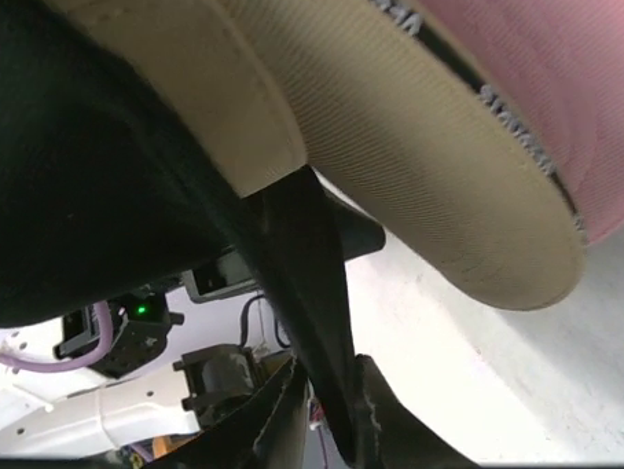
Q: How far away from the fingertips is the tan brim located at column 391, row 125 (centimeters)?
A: About 7.5 centimeters
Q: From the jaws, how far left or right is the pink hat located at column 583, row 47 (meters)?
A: Right 0.046 meters
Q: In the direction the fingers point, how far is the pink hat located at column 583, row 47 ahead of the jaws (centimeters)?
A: About 1.2 centimeters
